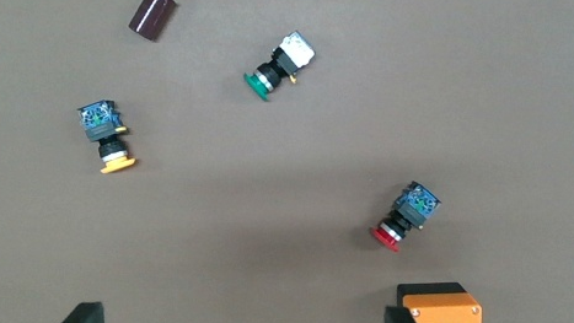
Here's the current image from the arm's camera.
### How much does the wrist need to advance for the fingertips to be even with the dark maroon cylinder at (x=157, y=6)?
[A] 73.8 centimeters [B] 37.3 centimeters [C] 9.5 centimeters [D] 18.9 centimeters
[B] 37.3 centimeters

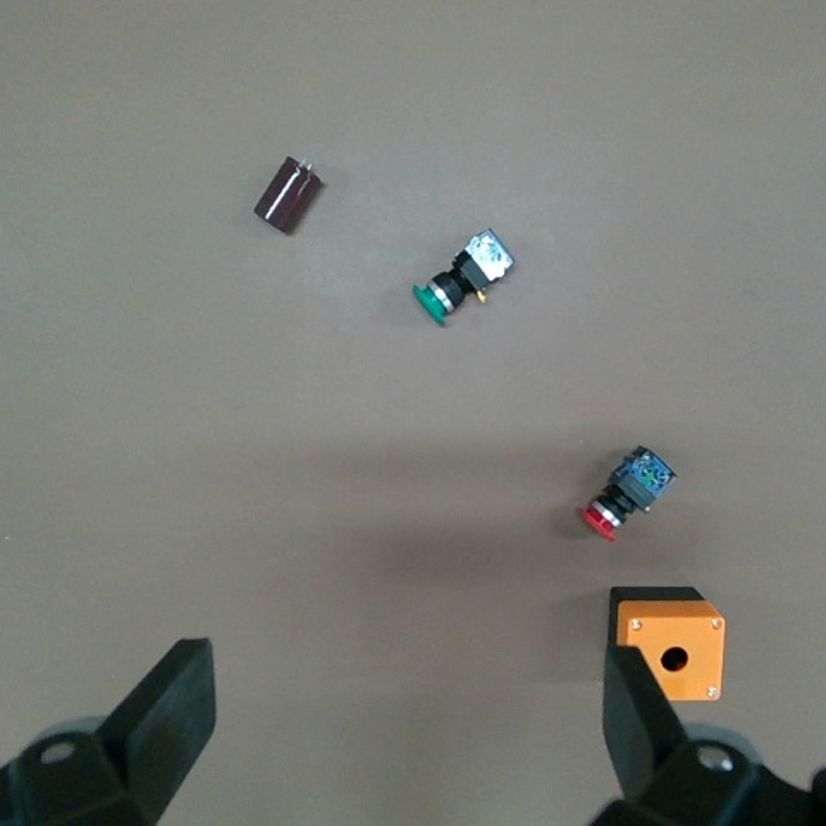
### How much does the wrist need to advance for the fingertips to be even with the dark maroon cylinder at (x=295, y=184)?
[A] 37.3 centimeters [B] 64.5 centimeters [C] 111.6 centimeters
[A] 37.3 centimeters

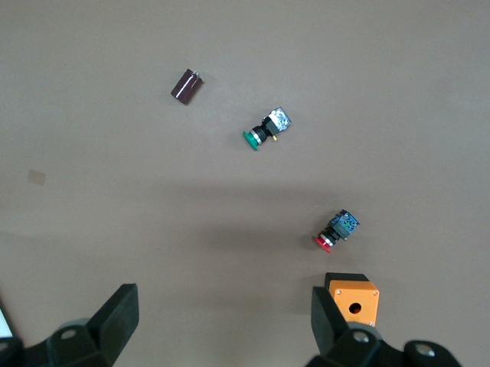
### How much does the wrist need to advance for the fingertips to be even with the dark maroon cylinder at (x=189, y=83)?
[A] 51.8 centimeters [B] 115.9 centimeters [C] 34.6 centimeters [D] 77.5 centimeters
[C] 34.6 centimeters

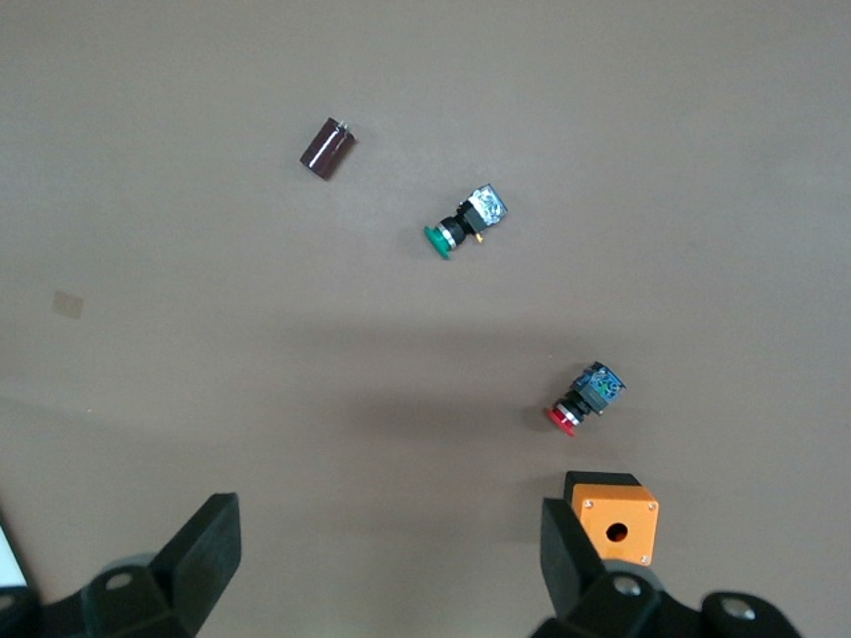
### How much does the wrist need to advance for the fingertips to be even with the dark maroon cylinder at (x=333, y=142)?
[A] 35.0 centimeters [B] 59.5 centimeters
[A] 35.0 centimeters

